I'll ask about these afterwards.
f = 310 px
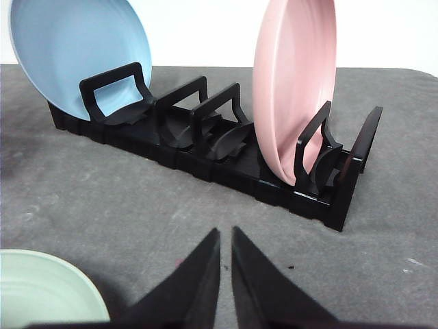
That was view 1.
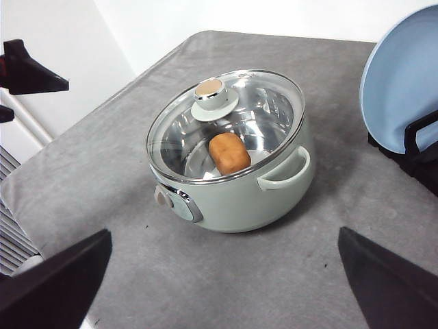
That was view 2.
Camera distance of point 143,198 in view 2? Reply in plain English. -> Somewhere near 59.0 cm.
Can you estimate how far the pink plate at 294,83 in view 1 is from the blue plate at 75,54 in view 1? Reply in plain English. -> Approximately 29.2 cm.
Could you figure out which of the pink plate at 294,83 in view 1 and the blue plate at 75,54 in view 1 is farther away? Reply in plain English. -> the blue plate
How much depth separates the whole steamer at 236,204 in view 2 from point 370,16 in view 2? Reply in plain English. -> Roughly 28.6 cm farther from the camera.
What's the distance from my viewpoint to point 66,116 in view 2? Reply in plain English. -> Approximately 145.8 cm.
